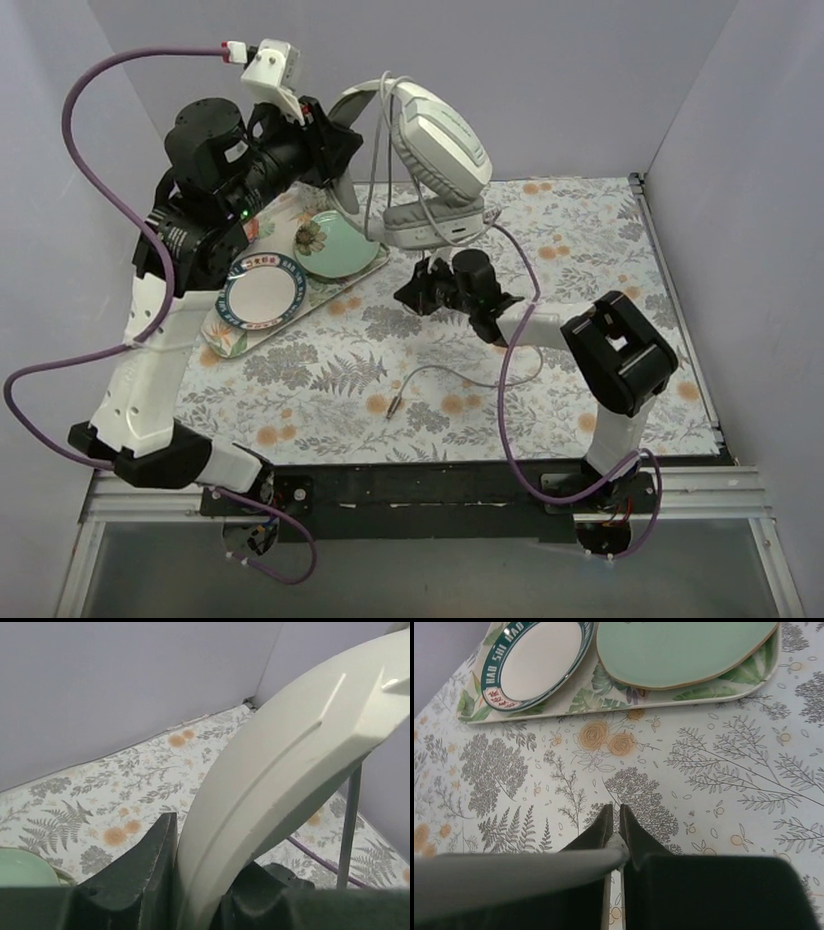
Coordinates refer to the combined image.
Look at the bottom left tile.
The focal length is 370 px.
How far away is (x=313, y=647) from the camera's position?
860mm

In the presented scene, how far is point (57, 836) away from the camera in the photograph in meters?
0.673

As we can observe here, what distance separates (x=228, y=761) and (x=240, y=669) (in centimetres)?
87.5

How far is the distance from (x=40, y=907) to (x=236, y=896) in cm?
4.8

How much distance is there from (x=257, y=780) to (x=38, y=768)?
74.8cm

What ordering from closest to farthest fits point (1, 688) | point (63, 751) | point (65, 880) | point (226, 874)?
point (226, 874), point (1, 688), point (65, 880), point (63, 751)

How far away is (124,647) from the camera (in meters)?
0.664

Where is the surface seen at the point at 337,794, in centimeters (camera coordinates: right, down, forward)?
(31.8, 4.3, 90.0)

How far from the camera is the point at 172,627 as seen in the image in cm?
70.0

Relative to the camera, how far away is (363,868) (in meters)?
0.781

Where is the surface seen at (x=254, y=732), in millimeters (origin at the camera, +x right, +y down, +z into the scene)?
(12, -11, 95)

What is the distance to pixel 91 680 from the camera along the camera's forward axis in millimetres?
671

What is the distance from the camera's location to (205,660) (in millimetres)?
827

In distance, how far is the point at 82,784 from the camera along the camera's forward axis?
754 mm

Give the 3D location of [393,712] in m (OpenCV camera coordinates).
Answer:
(0.038, -0.013, 0.075)

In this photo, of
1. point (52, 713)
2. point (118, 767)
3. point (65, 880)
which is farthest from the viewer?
point (118, 767)

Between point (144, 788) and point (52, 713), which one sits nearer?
point (52, 713)

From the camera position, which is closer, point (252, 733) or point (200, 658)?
point (252, 733)

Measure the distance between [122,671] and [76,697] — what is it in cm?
10.1

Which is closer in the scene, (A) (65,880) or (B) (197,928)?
(B) (197,928)

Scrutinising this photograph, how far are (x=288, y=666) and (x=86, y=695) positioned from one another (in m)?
0.512

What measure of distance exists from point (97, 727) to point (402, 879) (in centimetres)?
71.4

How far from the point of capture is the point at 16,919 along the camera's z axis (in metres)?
0.031
